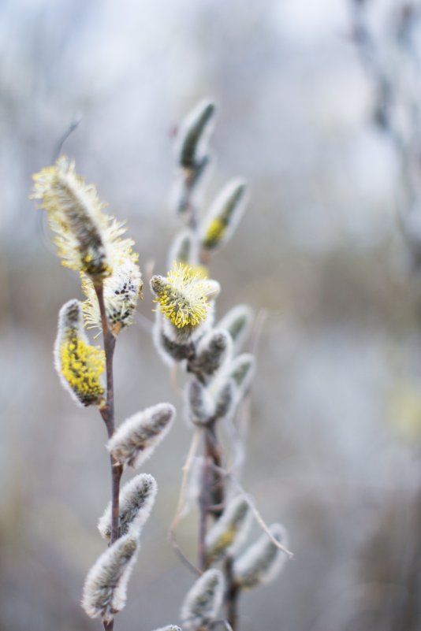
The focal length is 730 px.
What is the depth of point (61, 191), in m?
0.21
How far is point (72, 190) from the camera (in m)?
0.21
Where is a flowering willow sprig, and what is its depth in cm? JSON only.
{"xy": [80, 220], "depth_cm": 21.4}
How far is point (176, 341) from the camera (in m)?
0.27
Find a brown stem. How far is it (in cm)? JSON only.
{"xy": [109, 410], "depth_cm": 22.7}
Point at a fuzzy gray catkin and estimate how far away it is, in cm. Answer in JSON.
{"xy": [109, 580], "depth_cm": 21.9}
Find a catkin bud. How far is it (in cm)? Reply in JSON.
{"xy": [78, 358], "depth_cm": 22.9}
